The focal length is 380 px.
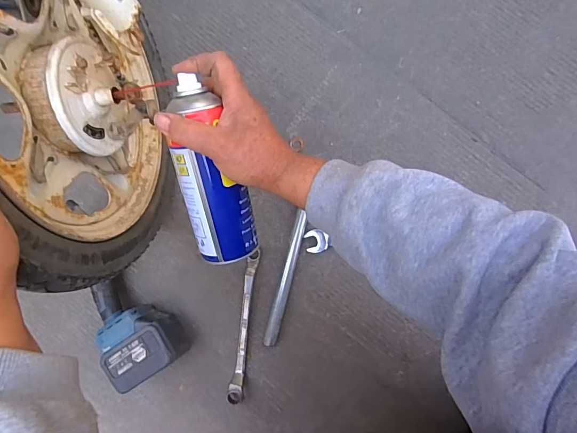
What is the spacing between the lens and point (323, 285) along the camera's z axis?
24.06 inches

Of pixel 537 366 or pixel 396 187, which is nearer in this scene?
pixel 537 366

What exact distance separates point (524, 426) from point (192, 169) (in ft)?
0.989

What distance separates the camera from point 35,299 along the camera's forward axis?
66.8 centimetres

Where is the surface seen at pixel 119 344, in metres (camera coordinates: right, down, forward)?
(-0.254, 0.192, 0.565)

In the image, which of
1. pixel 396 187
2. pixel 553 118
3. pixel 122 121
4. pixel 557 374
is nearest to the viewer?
pixel 557 374

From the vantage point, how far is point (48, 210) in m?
0.377

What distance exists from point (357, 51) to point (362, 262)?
1.425ft

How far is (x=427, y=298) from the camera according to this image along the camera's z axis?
0.952 ft

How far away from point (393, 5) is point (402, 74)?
0.112m

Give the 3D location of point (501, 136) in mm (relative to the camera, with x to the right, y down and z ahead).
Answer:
(334, -126, 592)

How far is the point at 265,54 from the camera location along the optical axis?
62.8 cm

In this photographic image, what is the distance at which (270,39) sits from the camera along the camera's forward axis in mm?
628

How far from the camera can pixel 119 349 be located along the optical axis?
56.4cm

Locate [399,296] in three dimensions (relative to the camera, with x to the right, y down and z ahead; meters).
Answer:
(0.089, 0.064, 0.302)

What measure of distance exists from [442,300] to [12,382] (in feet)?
1.005

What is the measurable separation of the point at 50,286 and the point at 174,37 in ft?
1.519

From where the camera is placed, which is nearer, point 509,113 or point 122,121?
point 122,121

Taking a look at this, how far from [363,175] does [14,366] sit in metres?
0.281

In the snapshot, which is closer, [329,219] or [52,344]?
[329,219]

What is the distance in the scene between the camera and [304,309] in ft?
2.008

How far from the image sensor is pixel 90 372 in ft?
2.120

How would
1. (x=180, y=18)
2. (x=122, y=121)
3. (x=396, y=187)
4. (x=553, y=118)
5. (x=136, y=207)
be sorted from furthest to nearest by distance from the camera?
1. (x=180, y=18)
2. (x=553, y=118)
3. (x=136, y=207)
4. (x=122, y=121)
5. (x=396, y=187)
